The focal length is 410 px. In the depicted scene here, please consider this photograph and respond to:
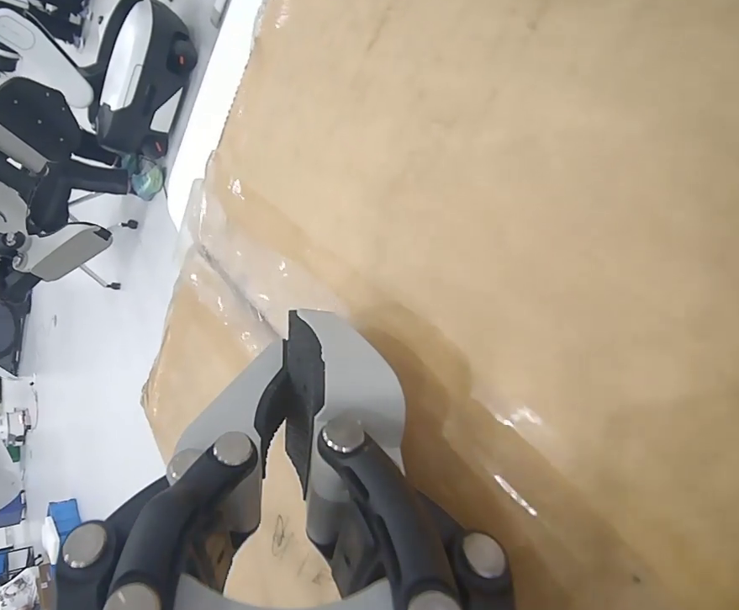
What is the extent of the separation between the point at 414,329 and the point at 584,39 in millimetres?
62

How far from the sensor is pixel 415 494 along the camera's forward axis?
7.6 centimetres

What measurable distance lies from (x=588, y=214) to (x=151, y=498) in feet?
0.30

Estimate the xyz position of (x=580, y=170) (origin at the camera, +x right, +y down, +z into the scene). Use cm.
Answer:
(3.5, -2.3, 7.6)

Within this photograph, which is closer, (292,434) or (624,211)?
(624,211)

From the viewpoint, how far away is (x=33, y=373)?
375.6cm

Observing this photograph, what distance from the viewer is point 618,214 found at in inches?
2.84

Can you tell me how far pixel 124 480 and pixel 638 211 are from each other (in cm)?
277.4

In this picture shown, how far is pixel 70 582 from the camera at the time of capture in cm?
5.1

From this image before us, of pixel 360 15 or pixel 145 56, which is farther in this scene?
pixel 145 56

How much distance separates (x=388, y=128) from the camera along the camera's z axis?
10.5cm

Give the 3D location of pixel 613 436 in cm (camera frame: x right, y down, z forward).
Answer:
(3.9, 2.1, 6.9)

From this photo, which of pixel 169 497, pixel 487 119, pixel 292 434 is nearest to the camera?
pixel 169 497

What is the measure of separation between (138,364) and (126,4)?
5.747 ft

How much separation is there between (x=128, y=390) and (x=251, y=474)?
2538 millimetres

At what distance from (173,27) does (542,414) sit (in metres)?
2.25

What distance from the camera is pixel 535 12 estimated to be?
0.08 meters

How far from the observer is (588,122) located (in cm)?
7.6

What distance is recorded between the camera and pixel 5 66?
1.55m

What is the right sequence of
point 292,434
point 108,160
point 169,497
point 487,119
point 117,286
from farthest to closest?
point 117,286, point 108,160, point 292,434, point 487,119, point 169,497

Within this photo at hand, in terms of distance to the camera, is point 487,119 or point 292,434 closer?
point 487,119

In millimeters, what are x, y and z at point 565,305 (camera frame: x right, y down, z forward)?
(33, 1, 75)

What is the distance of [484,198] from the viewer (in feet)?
0.28
